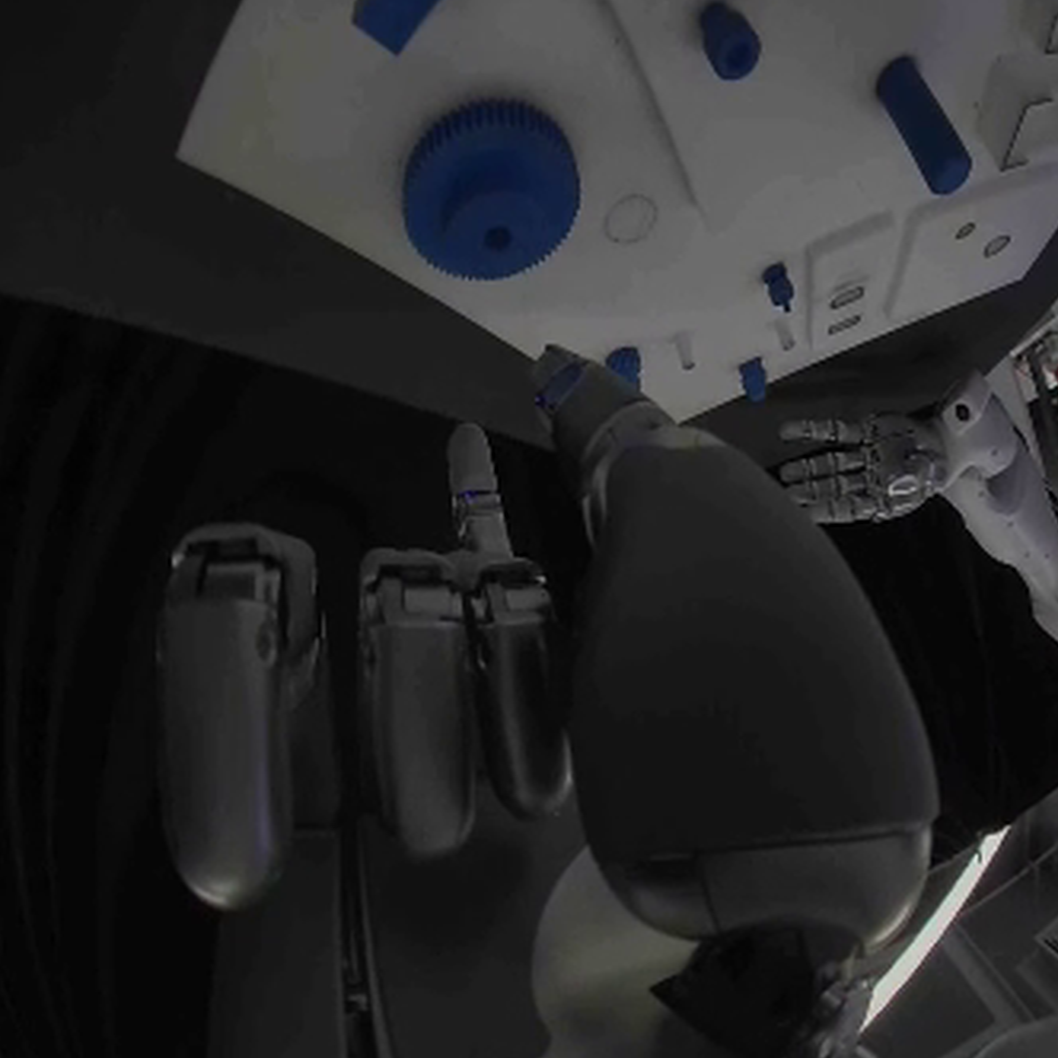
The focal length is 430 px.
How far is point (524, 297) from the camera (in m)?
0.194
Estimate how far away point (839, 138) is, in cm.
11.8
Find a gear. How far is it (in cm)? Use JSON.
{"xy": [489, 183], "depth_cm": 11.3}
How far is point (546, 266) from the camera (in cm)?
17.9
